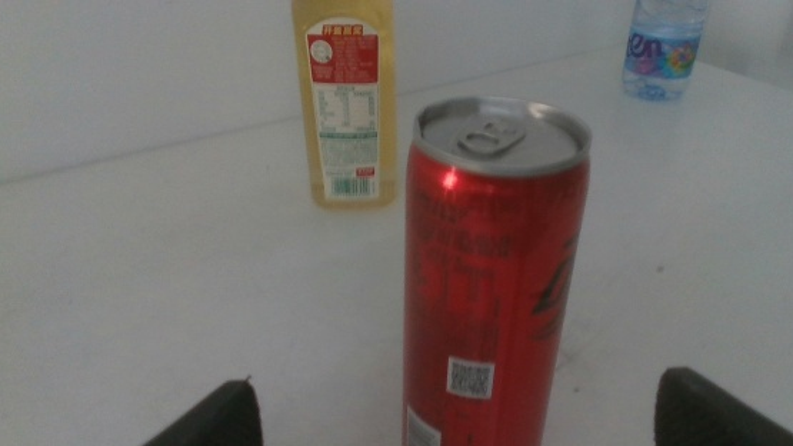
Input: The can is to the right of the end effector, true? Write 1 for yes and 0 for no.
Output: 1
Input: Tell me whether the jaws would still fall short of the can once pushed 4 inches along their axis. Write 1 for yes and 0 for no.
Output: 0
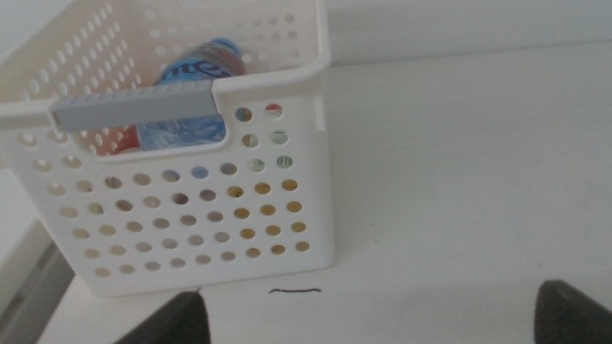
Input: The dustbin is to the right of the end effector, true? Write 1 for yes and 0 for no.
Output: 0
Input: Tell me whether the jaws would still fall short of the grey handle strip once pushed 11 inches along their axis. Write 1 for yes and 0 for no.
Output: 0
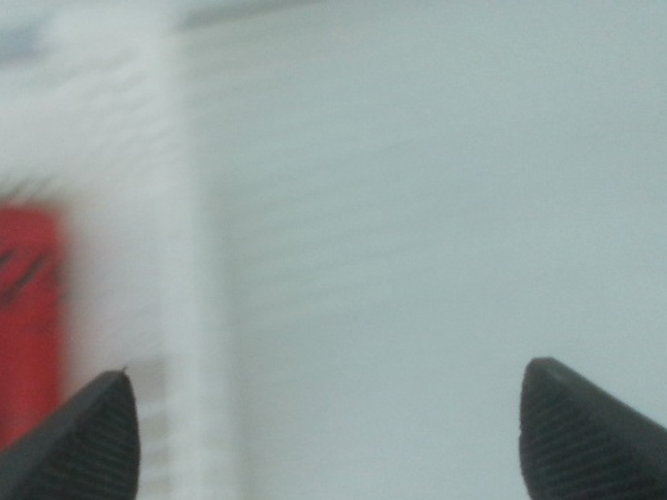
Input: The can is to the right of the end effector, true? Write 1 for yes and 0 for no.
Output: 0
Input: Tell me whether the jaws would still fall short of the can once pushed 5 inches along their axis. Write 1 for yes and 0 for no.
Output: 1
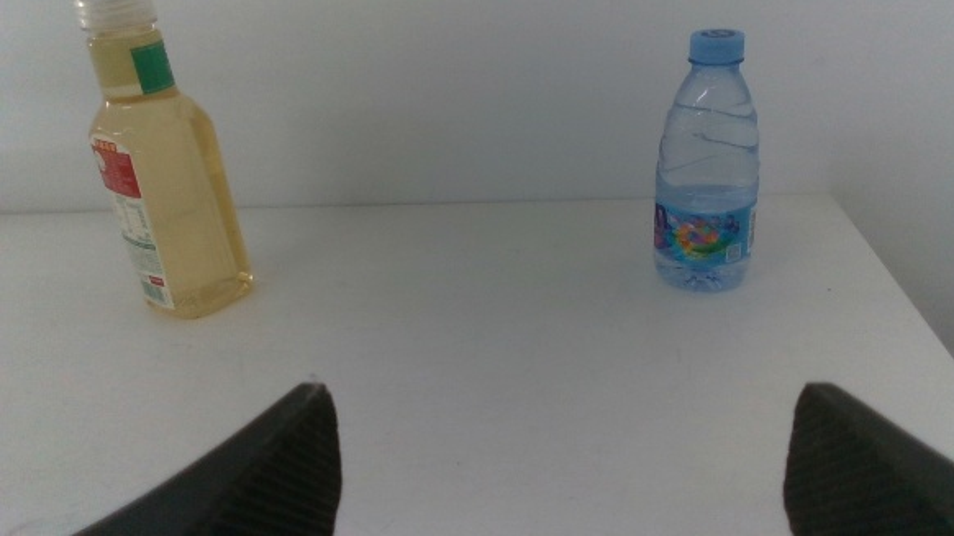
Input: The juice bottle is to the right of the end effector, true? Write 1 for yes and 0 for no.
Output: 0
Input: Tell me whether the jaws would still fall short of the juice bottle once pushed 5 inches along their axis. Write 1 for yes and 0 for no.
Output: 1
